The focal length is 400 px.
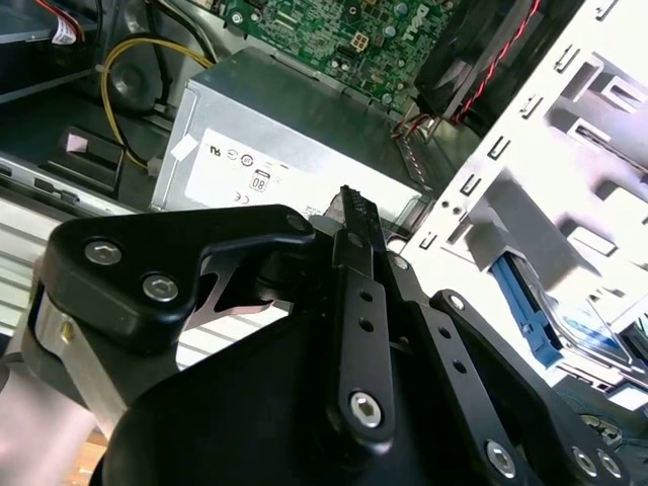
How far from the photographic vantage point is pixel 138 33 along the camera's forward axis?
11.22 inches

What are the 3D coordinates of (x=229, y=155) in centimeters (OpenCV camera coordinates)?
(-4.9, -4.4, 21.1)

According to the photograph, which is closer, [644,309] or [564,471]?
[564,471]

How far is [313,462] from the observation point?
6.1 cm

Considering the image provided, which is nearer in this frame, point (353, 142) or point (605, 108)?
point (353, 142)

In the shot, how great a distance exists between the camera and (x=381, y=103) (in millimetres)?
337

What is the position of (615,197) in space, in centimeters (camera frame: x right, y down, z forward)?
(26.8, -3.8, 36.3)

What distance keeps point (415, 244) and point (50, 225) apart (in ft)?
0.67

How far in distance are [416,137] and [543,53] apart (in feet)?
0.51

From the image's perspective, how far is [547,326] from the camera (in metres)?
0.29

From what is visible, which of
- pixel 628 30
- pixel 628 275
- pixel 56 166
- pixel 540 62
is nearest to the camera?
pixel 540 62

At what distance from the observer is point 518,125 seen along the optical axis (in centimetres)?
18.2

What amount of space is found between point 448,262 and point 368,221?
1.018 feet

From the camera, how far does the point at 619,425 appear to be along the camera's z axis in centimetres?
185.7

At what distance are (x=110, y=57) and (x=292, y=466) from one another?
0.31 m

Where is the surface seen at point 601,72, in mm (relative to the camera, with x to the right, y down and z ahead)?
(218, -131, 310)

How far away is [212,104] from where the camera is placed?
0.20 metres

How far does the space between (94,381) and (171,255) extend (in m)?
0.03

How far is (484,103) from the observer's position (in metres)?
0.19

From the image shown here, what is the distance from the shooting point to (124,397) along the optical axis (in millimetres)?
67

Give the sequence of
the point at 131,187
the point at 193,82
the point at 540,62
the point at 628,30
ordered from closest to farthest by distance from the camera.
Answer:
the point at 540,62
the point at 193,82
the point at 131,187
the point at 628,30

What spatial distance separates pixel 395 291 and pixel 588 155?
0.34 m

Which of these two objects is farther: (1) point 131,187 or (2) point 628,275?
(2) point 628,275
